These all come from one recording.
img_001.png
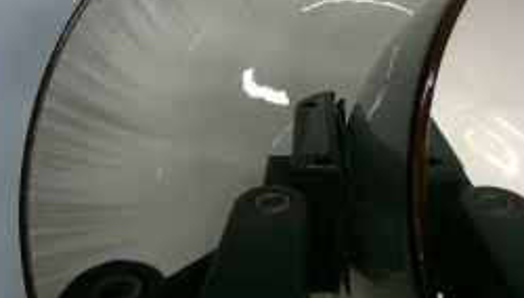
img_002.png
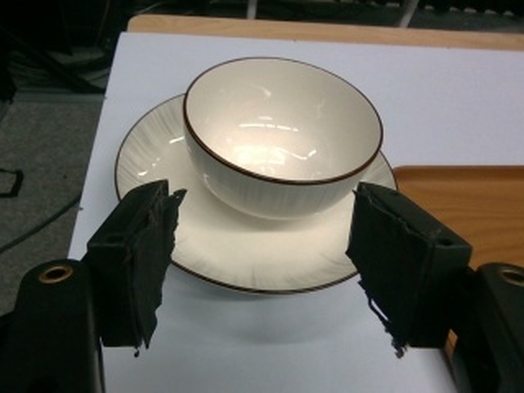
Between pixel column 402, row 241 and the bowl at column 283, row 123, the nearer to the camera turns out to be pixel column 402, row 241.
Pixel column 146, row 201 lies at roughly eight centimetres from the camera.
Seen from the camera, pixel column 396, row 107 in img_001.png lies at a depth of eight centimetres.
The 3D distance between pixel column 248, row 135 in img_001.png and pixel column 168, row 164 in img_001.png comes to two centimetres.
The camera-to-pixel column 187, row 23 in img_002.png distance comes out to forty-five centimetres.
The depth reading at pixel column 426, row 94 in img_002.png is thirty-nine centimetres.
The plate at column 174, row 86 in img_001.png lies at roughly twelve centimetres from the camera.
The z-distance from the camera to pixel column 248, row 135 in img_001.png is thirteen centimetres.
